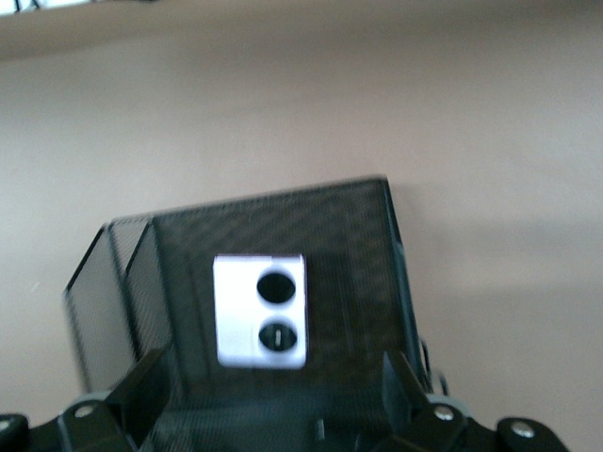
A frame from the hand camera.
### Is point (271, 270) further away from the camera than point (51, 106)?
No

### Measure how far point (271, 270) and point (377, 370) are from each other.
165 mm

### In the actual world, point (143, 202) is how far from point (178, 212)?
42 mm

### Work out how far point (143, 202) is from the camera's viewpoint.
390 mm

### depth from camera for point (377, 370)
361 mm

